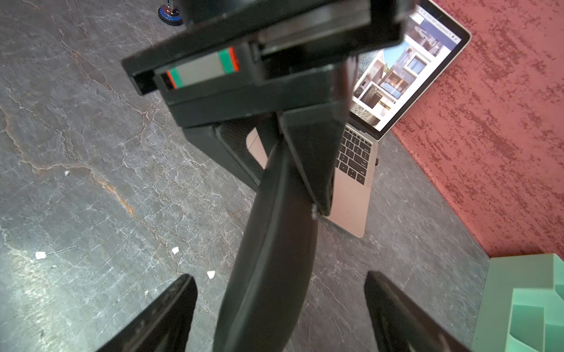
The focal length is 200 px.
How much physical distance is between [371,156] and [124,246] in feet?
1.358

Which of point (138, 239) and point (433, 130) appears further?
point (433, 130)

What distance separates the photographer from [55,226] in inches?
7.90

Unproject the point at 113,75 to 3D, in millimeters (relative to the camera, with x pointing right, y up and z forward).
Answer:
(-241, 133, 287)

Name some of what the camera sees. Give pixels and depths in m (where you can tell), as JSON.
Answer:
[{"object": "wireless mouse receiver", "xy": [377, 161], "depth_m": 0.407}, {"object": "tabletop", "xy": [27, 274]}]

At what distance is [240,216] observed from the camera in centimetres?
27.0

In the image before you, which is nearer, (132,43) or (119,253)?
(119,253)

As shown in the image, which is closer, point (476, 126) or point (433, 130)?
point (476, 126)

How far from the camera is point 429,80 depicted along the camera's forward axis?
359 millimetres

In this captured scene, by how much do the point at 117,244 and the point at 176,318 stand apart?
0.187m

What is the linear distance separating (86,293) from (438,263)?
19.81 inches

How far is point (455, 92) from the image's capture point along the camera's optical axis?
38.7 centimetres

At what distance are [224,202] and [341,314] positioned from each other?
0.688 feet

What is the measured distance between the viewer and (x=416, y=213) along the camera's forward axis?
39.0 centimetres

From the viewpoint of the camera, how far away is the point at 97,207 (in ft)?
0.718

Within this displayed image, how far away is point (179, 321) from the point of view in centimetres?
8.3

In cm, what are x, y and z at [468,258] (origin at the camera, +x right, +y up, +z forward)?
(37.4, -15.8, 38.8)

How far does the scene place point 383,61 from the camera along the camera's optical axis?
360mm
